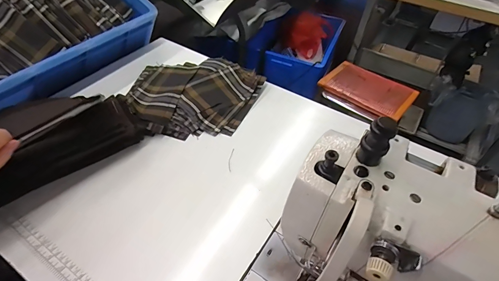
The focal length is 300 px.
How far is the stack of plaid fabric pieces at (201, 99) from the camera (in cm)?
60.9
